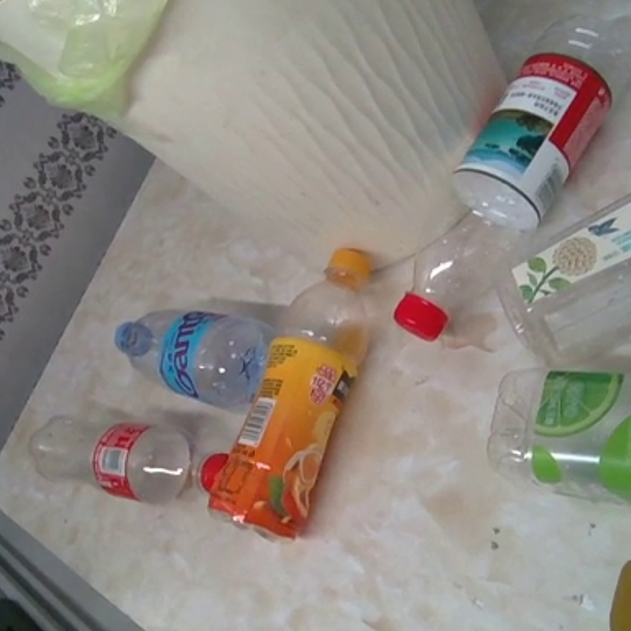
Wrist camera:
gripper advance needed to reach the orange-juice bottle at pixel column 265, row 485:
25.2 cm.
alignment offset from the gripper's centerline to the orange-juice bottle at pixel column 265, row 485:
1.6 cm left; 17.6 cm down.
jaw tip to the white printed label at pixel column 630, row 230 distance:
29.8 cm.
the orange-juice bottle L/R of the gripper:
Left.
